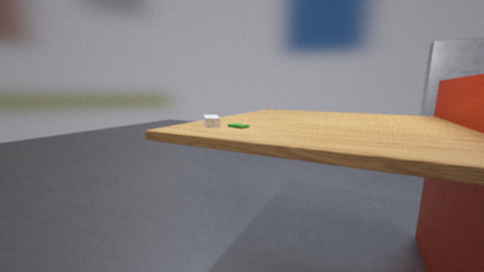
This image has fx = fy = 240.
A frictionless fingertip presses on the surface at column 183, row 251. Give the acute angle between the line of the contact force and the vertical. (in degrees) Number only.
0
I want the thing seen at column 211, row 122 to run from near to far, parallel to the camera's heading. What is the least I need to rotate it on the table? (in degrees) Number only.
13
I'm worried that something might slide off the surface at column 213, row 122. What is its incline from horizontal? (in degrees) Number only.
90
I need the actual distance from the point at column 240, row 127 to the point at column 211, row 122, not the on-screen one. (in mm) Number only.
100
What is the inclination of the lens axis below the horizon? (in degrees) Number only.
11
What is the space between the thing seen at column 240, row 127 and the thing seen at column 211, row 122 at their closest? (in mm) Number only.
25
